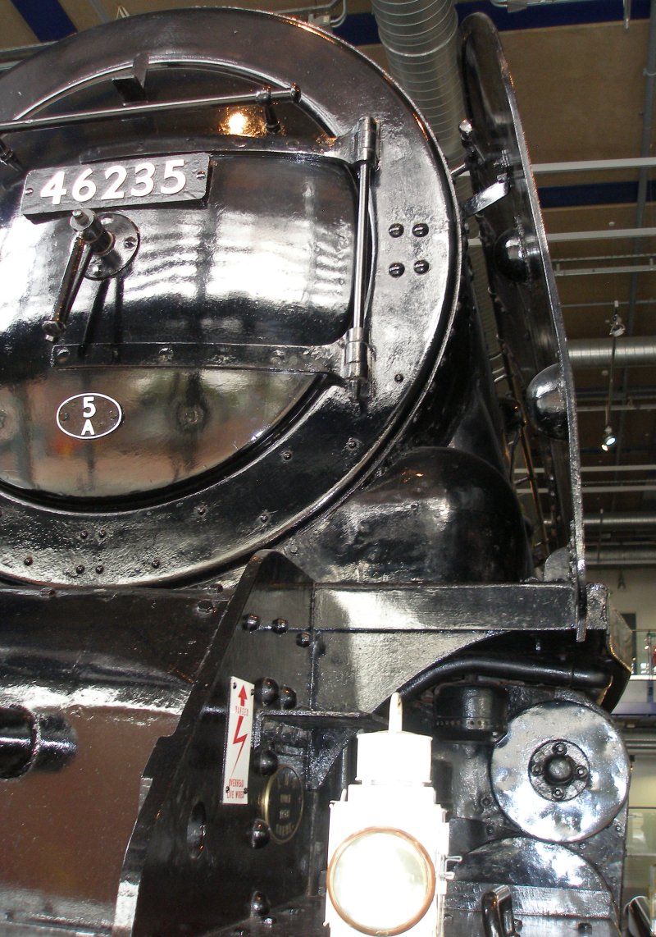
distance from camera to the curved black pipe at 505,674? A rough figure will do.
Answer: 3.5 m
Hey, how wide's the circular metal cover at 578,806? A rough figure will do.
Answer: 0.3 m
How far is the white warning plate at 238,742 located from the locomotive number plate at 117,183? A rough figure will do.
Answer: 1.7 m
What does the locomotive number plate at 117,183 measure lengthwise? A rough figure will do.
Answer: 0.5 m
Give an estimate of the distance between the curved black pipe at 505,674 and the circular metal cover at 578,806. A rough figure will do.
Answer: 0.4 m
